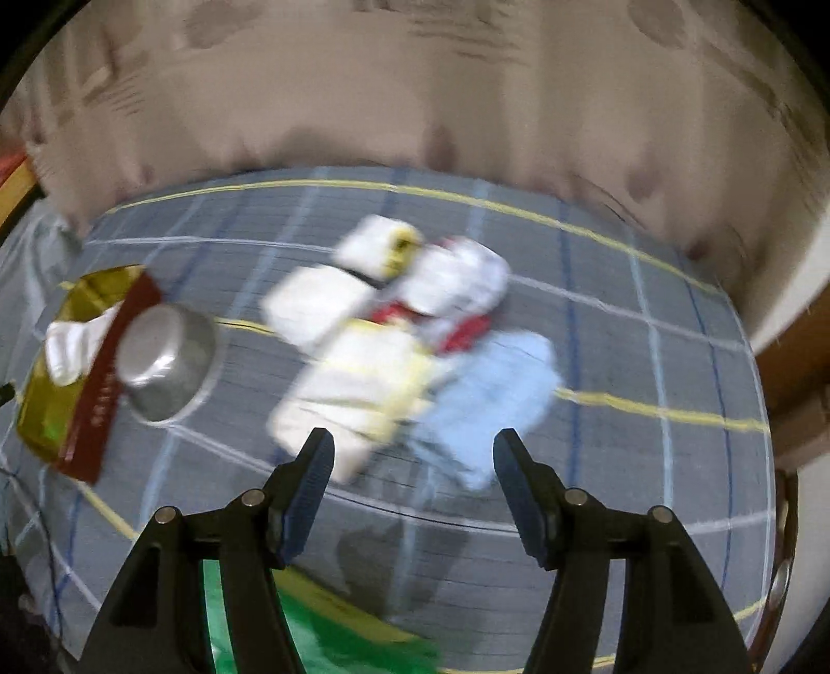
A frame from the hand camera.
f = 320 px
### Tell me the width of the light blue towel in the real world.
Somewhere near 0.062 metres.

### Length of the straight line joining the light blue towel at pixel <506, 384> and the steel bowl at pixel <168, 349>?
Looks like 0.257 metres.

